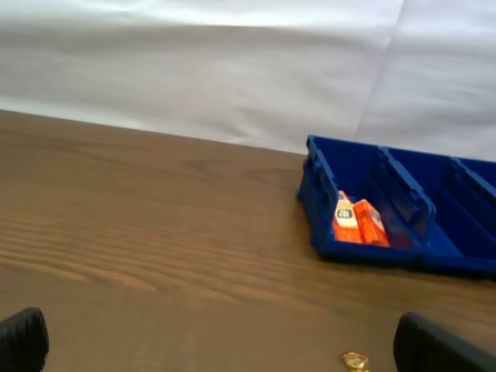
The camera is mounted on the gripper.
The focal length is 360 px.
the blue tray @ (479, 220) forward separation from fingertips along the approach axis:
29.8 cm
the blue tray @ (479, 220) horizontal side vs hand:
right
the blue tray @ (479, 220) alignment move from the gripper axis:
28.1 cm right; 12.5 cm down
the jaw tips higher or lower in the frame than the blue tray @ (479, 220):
lower
